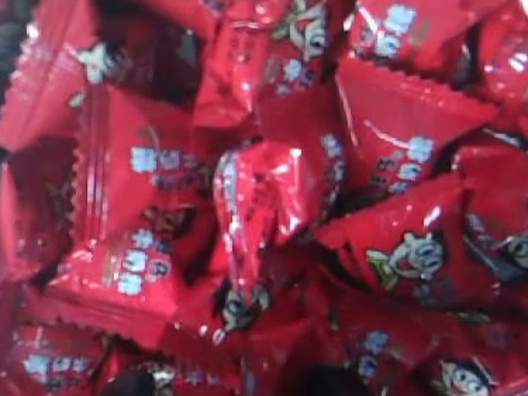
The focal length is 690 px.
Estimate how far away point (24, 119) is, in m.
0.119
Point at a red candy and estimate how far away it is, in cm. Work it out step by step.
Position in the image: (396, 148)
Endpoints: (385, 195), (420, 79)
Span in the image = sqrt((420 - 385)**2 + (195 - 79)**2) = 121 px
True span ~ 2.3 cm
Distance = focal length * true span / span in the image = 690 * 2.3 / 121 = 13.1 cm
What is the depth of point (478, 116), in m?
0.126
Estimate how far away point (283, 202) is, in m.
0.122
